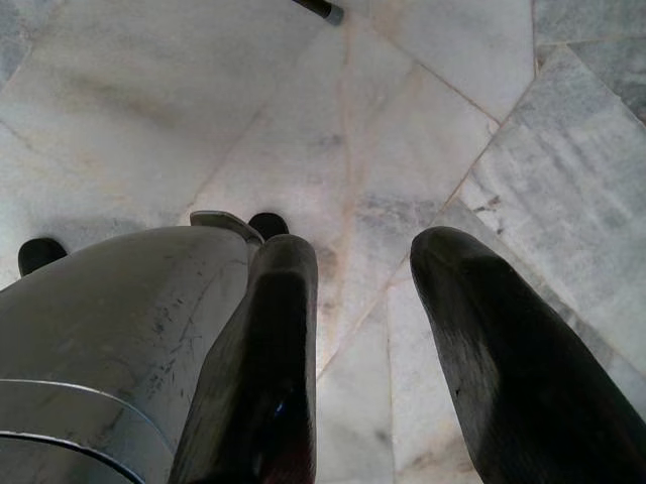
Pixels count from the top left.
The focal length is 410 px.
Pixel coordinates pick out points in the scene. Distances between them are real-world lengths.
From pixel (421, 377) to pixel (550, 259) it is 28.8 cm.
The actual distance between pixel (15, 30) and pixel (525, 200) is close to 81.6 cm.
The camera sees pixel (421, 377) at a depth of 66.2 cm.
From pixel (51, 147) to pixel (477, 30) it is 67.4 cm.
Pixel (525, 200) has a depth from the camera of 65.8 cm.
